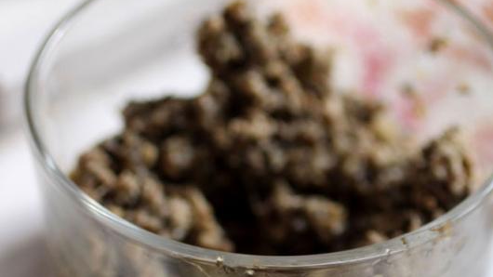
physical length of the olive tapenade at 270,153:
7.9 centimetres
